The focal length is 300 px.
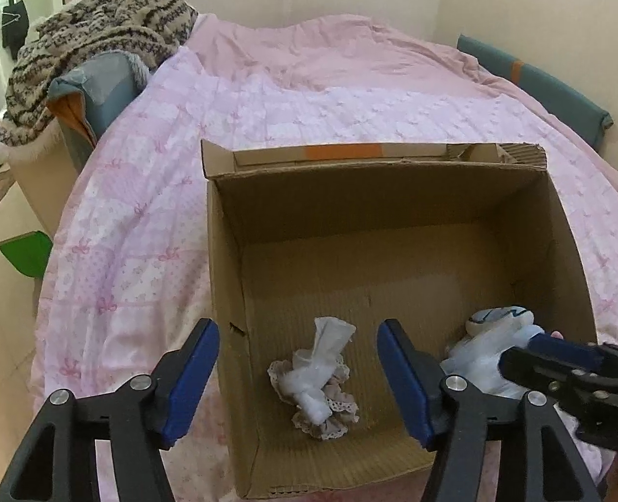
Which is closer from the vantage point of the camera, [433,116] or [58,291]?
[58,291]

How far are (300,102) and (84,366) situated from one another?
2.213 ft

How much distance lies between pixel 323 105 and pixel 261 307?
579 mm

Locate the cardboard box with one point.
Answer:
(223,263)

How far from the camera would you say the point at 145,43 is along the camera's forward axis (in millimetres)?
449

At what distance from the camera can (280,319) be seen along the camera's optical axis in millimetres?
242

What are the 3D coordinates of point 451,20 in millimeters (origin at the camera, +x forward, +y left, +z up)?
(1211, -844, 1324)

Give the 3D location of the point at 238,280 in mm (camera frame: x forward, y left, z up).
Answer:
(227, 54, -23)

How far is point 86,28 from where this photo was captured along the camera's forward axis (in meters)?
0.45

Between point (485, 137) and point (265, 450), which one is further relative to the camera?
point (485, 137)

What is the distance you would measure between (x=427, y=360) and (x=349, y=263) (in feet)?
0.58

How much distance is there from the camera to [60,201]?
58.1 centimetres

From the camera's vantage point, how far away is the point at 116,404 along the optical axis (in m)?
0.06

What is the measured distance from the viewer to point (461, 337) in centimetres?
24.2

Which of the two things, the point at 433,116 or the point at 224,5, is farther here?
the point at 224,5

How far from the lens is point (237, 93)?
0.58m

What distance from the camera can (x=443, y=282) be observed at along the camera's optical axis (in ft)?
0.86

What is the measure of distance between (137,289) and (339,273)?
200mm
